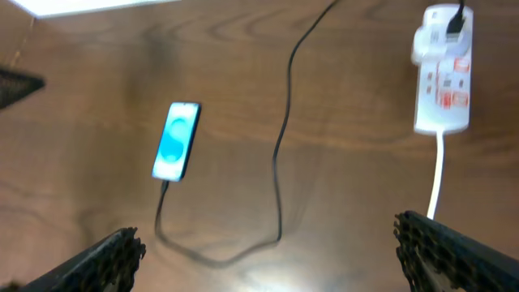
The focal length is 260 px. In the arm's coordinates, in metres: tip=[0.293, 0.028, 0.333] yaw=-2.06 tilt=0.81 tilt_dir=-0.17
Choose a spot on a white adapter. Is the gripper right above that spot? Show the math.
White adapter: at (442, 52)
Where the gripper would land: (326, 236)
Gap right in the image ≈ 0.181 m
Gap up in the image ≈ 0.245 m
Image right, in the arm's axes = (cos(yaw), sin(yaw)) = (cos(-2.06), sin(-2.06)) = (-0.470, -0.883)
Image up, in the arm's axes = (-sin(yaw), cos(yaw)) = (0.883, -0.470)
Move = gap right × image right + gap up × image up = 0.181 × (-0.470, -0.883) + 0.245 × (0.883, -0.470) = (0.131, -0.275) m
Target = tip + move = (0.293, 0.028) + (0.131, -0.275) = (0.424, -0.247) m
Length of the move = √(0.131² + (-0.275)²) = 0.305 m
Lined up (within 0.02 m)? 0.305 ≥ 0.02, so no
